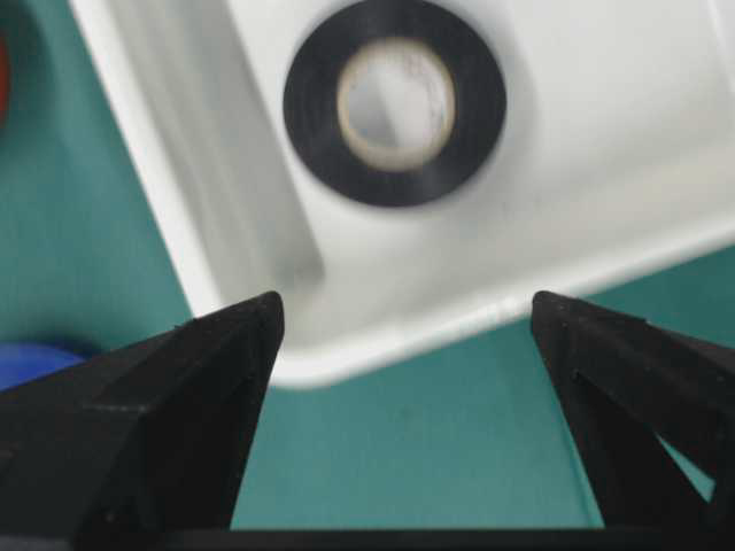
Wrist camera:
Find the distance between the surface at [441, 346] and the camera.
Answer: 0.27 meters.
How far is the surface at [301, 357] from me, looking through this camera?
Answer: 0.22 meters.
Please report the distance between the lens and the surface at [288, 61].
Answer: 0.24 meters.
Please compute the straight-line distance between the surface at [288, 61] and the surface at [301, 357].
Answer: 0.10 meters.
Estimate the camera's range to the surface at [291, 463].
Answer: 0.26 meters.
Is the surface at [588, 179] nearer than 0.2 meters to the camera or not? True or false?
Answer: False.
